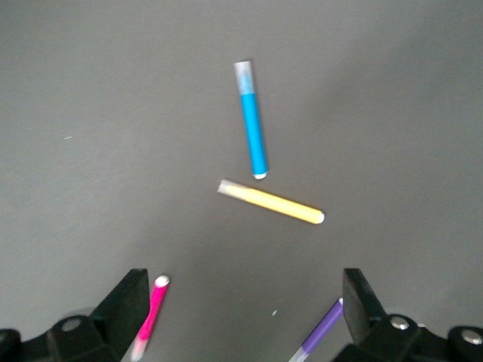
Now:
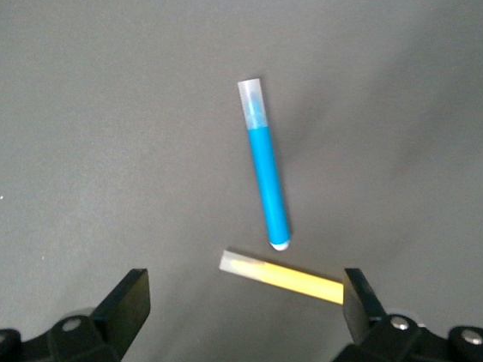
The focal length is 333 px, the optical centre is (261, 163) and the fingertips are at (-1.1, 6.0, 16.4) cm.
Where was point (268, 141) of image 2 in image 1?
[255, 104]
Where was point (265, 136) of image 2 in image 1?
[253, 100]
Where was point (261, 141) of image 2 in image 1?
[250, 103]
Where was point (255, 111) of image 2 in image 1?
[246, 82]
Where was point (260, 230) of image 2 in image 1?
[247, 165]
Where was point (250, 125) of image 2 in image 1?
[241, 92]
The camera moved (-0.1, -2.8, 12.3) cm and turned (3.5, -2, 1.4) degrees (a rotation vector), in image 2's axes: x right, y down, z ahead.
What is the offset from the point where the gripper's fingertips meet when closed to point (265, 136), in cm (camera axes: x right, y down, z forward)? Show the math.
Match in image 1: (253, 100)
Lens distortion: small, but the shift is too small to rely on once the turn is undone
Depth ≈ 24.5 cm
Right of the camera = (x - centre x) · depth / focal length = (265 - 261) · 24.5 / 333 = 0.3 cm
Down from the camera = (y - centre y) · depth / focal length = (136 - 163) · 24.5 / 333 = -2.0 cm
From the fingertips = (right, down, depth) - fingertips = (0.3, -2.0, 24.5) - (-1.1, 6.0, 16.4) = (1.4, -8.0, 8.1) cm
Between the fingers? no
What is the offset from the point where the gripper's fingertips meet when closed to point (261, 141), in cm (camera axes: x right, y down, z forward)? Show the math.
Match in image 1: (250, 103)
Lens distortion: small, but the shift is too small to rely on once the turn is undone
Depth ≈ 24.5 cm
Right of the camera = (x - centre x) · depth / focal length = (261 - 261) · 24.5 / 333 = 0.0 cm
Down from the camera = (y - centre y) · depth / focal length = (141 - 163) · 24.5 / 333 = -1.6 cm
From the fingertips = (right, down, depth) - fingertips = (0.0, -1.6, 24.5) - (-1.1, 6.0, 16.4) = (1.1, -7.6, 8.1) cm
Between the fingers? no
